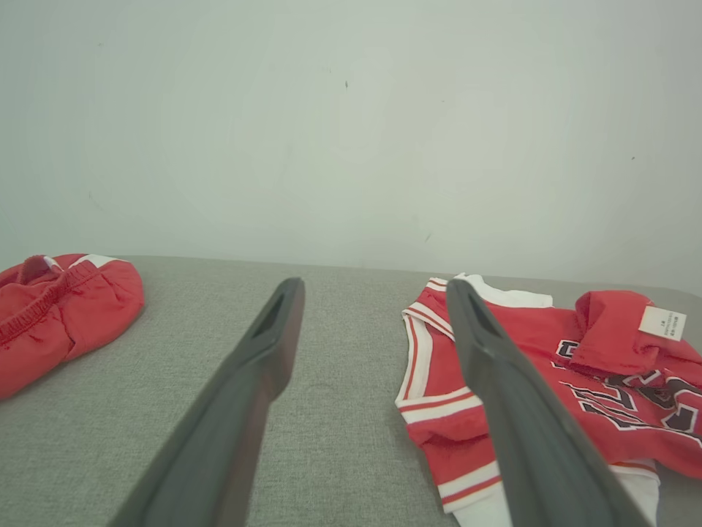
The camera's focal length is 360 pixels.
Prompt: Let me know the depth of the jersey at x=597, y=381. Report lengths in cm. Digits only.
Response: 30.3

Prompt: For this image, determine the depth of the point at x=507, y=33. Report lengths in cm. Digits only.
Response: 55.8

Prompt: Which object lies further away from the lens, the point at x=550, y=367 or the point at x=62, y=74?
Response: point at x=62, y=74

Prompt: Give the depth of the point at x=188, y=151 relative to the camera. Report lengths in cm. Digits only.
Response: 58.5

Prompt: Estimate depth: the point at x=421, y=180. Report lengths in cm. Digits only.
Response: 64.1

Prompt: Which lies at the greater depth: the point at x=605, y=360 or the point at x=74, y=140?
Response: point at x=74, y=140

